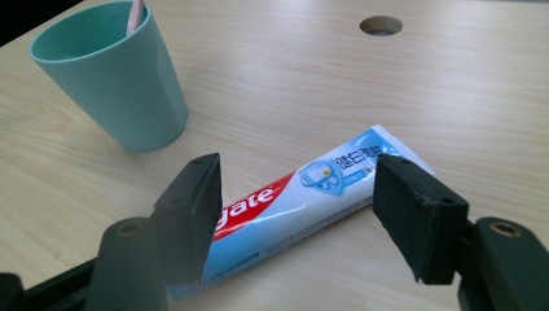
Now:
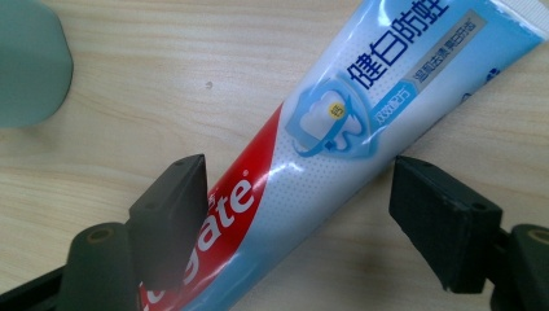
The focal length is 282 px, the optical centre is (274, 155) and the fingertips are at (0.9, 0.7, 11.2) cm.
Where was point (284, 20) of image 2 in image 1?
[307, 142]
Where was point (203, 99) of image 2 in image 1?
[251, 165]
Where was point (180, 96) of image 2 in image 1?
[238, 160]
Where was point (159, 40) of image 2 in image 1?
[239, 134]
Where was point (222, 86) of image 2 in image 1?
[264, 161]
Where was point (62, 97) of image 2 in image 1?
[165, 144]
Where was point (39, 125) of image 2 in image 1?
[140, 153]
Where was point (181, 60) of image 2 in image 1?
[247, 145]
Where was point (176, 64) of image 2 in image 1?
[243, 146]
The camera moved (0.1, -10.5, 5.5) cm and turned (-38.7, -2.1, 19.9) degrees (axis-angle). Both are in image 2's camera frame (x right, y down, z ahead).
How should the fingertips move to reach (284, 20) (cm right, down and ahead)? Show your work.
Same point in image 1: (307, 142)
Lens distortion: small
Without the rotation = (307, 142) rotated by (38.7, 2.1, -19.9) degrees = (280, -108)
Disparity in y = -108 - 20 = -128 px
Pixels from centre = -108 - 155 = -263 px
Depth = (focal length × move down - pixels from centre × move ahead) / disparity = (282 × (-10.5) - (-263) × 5.5) / (-128) = (-2961 - (-1446.5)) / (-128) = -1514.5 / (-128) = 11.8 cm
Right of the camera = (x - centre x) × depth / focal length = (284 - 274) × 11.8 / 282 = 0.4 cm
Down from the camera = (y - centre y) × depth / focal length = (20 - 155) × 11.8 / 282 = -5.6 cm
Offset = (right, down, depth) - fingertips = (0.4, -5.6, 11.8) - (0.9, 0.7, 11.2) = (-0.5, -6.3, 0.6) cm
If I closed now, would that point be between the fingertips? no
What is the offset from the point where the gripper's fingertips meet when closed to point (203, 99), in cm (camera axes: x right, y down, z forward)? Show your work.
Same point in image 1: (251, 165)
Lens distortion: small
Without the rotation = (251, 165) rotated by (38.7, 2.1, -19.9) degrees = (224, -41)
Disparity in y = -41 - 99 = -140 px
Pixels from centre = -41 - 155 = -196 px
Depth = (focal length × move down - pixels from centre × move ahead) / disparity = (282 × (-10.5) - (-196) × 5.5) / (-140) = (-2961 - (-1078)) / (-140) = -1883 / (-140) = 13.4 cm
Right of the camera = (x - centre x) × depth / focal length = (203 - 274) × 13.4 / 282 = -3.4 cm
Down from the camera = (y - centre y) × depth / focal length = (99 - 155) × 13.4 / 282 = -2.7 cm
Offset = (right, down, depth) - fingertips = (-3.4, -2.7, 13.4) - (0.9, 0.7, 11.2) = (-4.3, -3.4, 2.2) cm
If I closed now, would that point be between the fingertips? no
